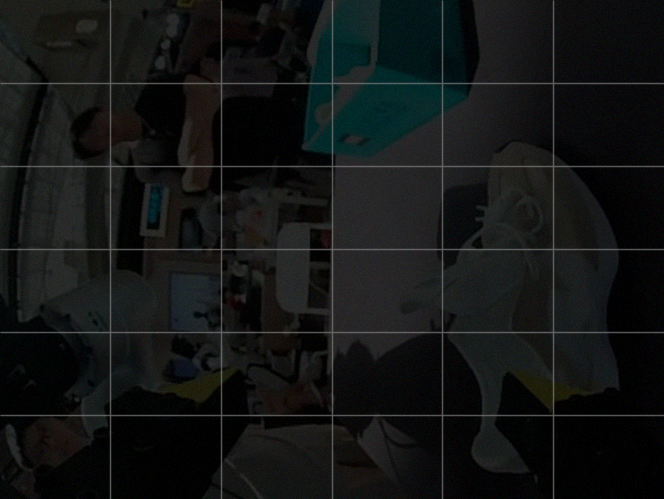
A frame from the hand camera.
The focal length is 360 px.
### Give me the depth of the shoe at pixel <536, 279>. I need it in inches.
Approximately 8.2 inches

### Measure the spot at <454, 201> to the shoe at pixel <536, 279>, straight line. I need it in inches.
Approximately 10.2 inches

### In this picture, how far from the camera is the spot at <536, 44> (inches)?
Approximately 11.7 inches

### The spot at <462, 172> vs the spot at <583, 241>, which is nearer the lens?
The spot at <583, 241>

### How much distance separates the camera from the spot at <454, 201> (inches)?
Approximately 17.8 inches

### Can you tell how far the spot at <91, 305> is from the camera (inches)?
Approximately 11.3 inches

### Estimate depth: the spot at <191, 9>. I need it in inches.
Approximately 183.8 inches

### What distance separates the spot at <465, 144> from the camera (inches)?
Approximately 16.9 inches

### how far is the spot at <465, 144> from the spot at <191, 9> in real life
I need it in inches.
Approximately 249.5 inches

